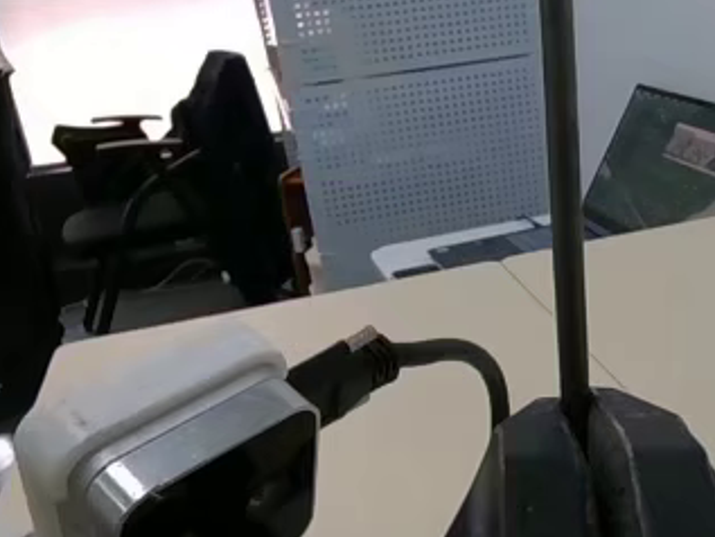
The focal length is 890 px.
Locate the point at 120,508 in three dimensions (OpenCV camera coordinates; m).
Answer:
(-0.037, 0.038, 0.144)

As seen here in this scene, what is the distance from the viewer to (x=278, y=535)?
6.94 inches

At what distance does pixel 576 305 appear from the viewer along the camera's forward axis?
0.323 feet

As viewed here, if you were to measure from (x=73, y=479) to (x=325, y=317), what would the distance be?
583 millimetres

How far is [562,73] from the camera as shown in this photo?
3.63 inches

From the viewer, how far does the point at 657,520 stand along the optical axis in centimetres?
6.6

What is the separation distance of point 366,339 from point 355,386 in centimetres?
1.0

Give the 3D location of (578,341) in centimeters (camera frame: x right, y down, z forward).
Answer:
(2.5, 0.8, 9.7)

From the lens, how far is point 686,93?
1116mm

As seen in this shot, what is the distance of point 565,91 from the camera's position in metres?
0.093

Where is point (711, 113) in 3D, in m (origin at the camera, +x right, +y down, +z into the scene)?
(0.427, -0.188, 1.039)

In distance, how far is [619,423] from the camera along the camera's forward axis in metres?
0.080

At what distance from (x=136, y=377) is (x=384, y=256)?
1.100m

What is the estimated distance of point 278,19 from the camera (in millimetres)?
1473

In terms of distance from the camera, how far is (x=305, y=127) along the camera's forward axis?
1532 mm
